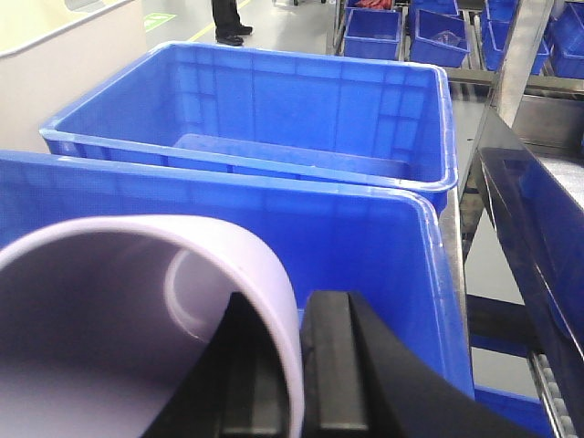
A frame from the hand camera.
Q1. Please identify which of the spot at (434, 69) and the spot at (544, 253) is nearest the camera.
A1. the spot at (544, 253)

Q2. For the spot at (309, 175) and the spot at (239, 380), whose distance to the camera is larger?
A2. the spot at (309, 175)

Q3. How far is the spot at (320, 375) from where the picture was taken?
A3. around 8.0 centimeters

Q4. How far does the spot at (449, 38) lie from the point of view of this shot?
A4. around 265.7 centimeters

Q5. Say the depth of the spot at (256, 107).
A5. around 70.6 centimeters

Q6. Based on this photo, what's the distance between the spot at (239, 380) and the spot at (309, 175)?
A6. around 32.4 centimeters

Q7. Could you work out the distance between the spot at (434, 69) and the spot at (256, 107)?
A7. around 26.7 centimeters

